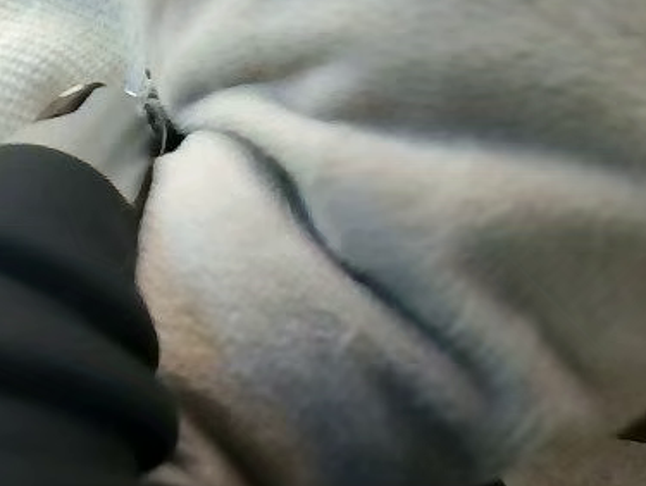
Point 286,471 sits 7.4 centimeters from the camera.
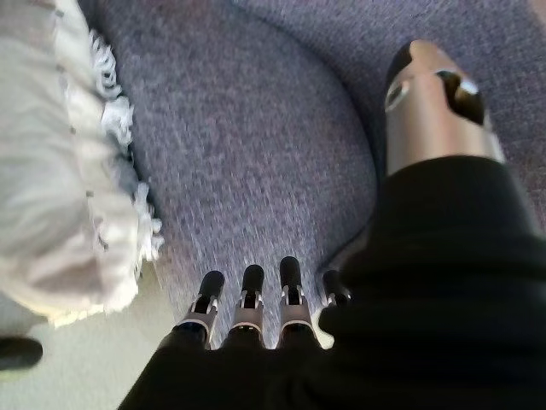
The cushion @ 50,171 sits 25.6 centimeters from the camera.
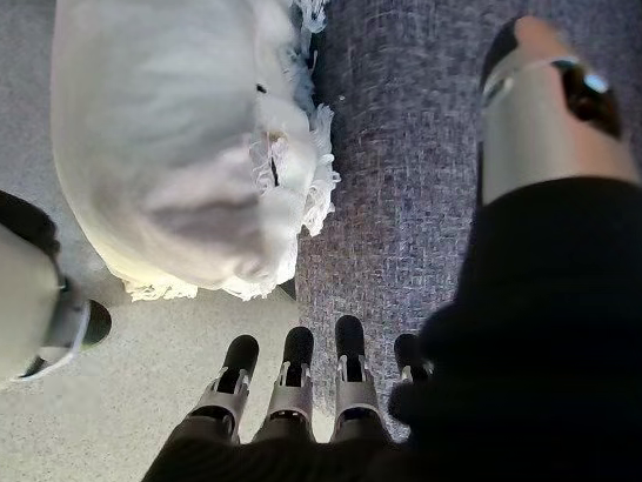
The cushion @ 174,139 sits 19.2 centimeters from the camera.
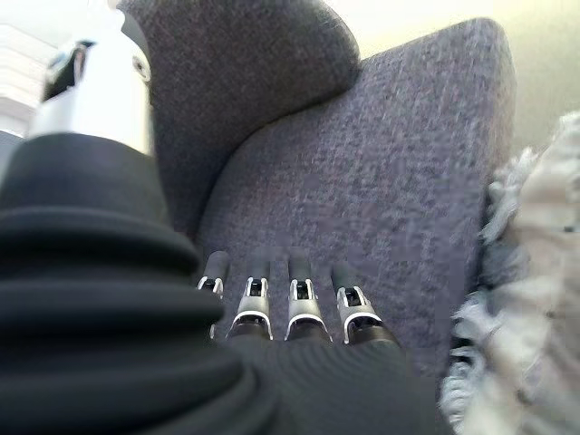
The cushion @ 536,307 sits 25.4 centimeters from the camera.
